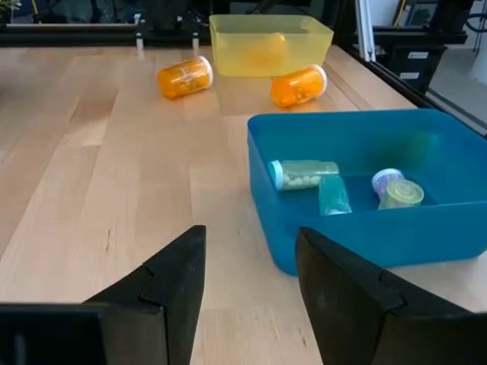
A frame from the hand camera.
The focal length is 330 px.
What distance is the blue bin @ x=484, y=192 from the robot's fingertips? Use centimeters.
24.0
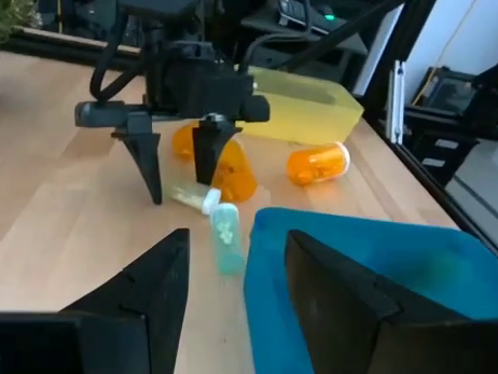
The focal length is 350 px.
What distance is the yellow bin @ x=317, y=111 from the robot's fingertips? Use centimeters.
42.8
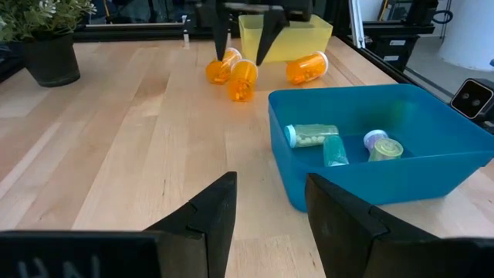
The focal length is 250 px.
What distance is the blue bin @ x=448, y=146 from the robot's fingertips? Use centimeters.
24.0
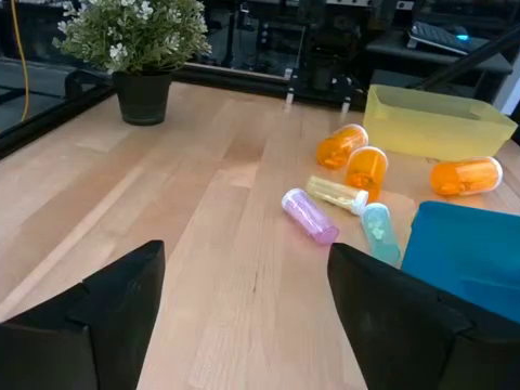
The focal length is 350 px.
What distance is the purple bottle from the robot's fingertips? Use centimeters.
25.2
